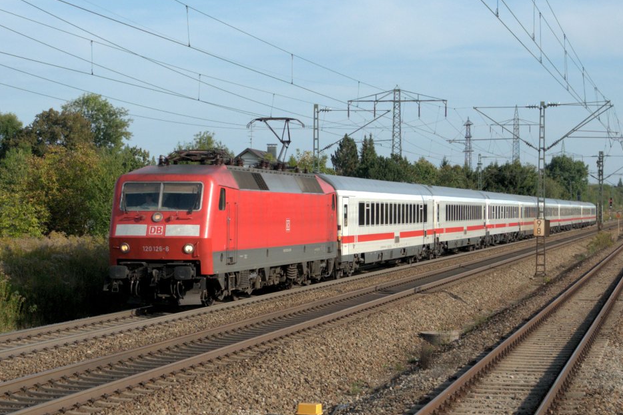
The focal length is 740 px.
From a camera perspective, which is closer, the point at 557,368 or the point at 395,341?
the point at 557,368

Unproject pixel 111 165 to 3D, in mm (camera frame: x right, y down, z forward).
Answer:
(-10126, -2140, 37431)

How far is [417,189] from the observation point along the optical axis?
3431cm

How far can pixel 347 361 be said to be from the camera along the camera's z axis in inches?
509

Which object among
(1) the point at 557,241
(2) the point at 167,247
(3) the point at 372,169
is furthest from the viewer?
(3) the point at 372,169

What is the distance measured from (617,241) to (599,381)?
5035 centimetres

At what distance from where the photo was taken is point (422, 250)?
34.3m

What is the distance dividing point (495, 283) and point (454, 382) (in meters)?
15.8

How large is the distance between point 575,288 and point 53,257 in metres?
16.2

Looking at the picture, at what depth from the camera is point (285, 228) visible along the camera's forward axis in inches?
801

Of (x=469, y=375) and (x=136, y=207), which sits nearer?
(x=469, y=375)

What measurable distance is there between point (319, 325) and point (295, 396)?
16.8 feet

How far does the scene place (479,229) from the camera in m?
44.2

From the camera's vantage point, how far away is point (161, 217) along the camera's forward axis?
1619 cm

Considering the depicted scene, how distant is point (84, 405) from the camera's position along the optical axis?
9118mm

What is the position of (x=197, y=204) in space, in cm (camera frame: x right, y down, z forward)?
(-247, -7, 1609)

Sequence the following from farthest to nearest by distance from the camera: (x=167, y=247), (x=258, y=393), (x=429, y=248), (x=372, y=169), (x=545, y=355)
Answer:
(x=372, y=169), (x=429, y=248), (x=167, y=247), (x=545, y=355), (x=258, y=393)

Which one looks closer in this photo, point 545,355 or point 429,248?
point 545,355

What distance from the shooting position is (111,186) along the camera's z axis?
34284 mm

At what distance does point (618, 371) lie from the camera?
1186cm

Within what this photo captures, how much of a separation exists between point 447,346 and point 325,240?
31.0 feet

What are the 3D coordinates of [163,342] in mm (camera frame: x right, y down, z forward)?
(-2546, 2327, 12795)

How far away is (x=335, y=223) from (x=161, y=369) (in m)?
14.2
